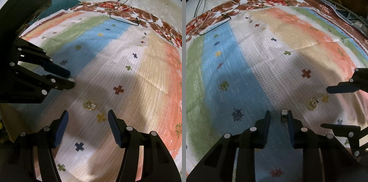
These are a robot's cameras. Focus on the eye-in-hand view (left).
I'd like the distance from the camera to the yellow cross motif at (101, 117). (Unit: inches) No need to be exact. 5
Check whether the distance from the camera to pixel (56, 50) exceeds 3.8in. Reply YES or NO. YES.
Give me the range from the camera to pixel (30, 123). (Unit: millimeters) 125
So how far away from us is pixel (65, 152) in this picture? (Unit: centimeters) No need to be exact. 10
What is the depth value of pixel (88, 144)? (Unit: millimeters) 109
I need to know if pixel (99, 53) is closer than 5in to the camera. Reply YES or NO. NO.
